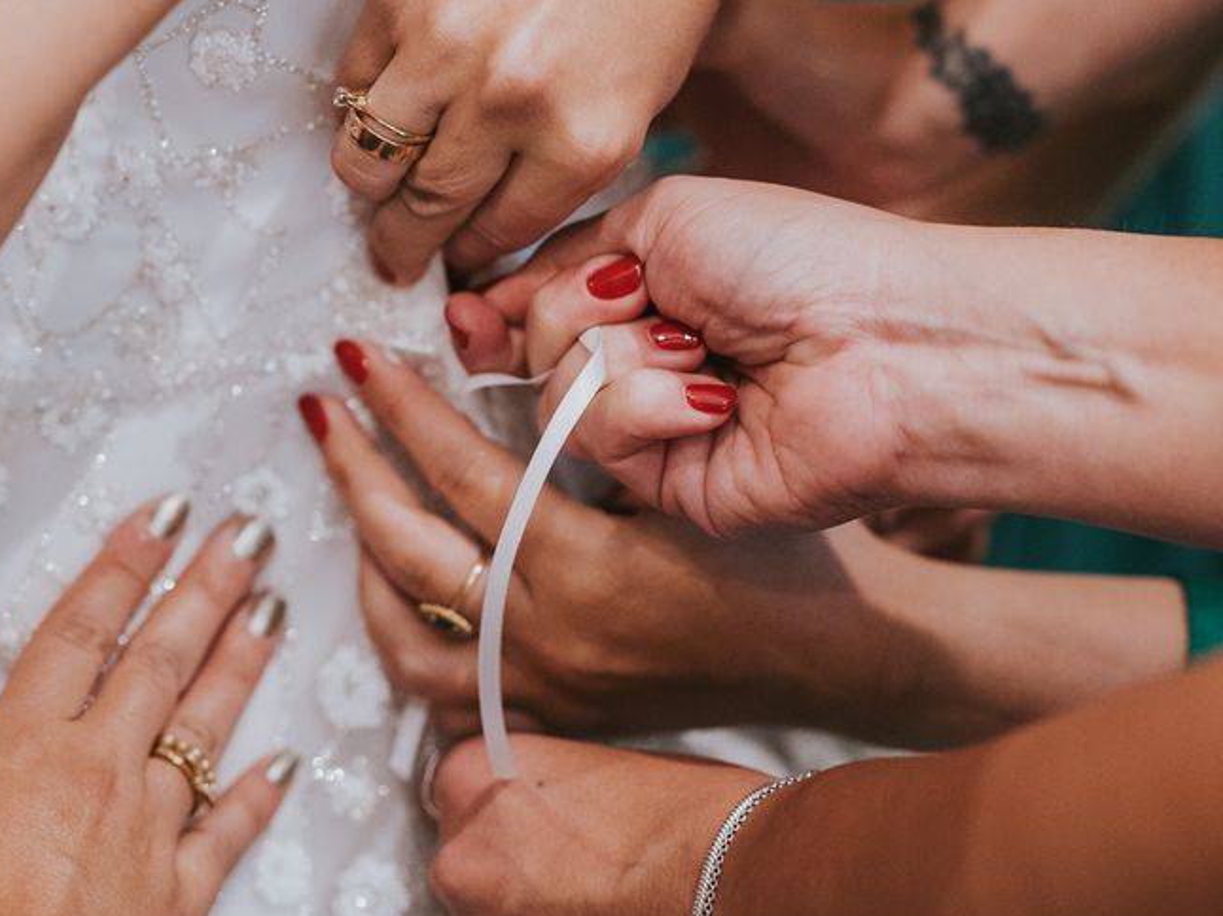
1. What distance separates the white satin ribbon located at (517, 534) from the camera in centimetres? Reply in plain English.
The depth is 51.4 centimetres.
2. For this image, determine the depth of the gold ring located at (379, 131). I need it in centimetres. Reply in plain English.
50.3 centimetres.
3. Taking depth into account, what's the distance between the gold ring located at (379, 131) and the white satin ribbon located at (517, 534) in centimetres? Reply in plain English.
I get 10.6 centimetres.
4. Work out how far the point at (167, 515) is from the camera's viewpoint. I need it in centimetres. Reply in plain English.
Maybe 54.4 centimetres.
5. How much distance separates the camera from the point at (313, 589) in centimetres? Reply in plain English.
56.3 centimetres from the camera.
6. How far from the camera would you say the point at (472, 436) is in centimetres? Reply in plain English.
It's 55.9 centimetres away.
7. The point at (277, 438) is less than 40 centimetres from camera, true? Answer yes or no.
No
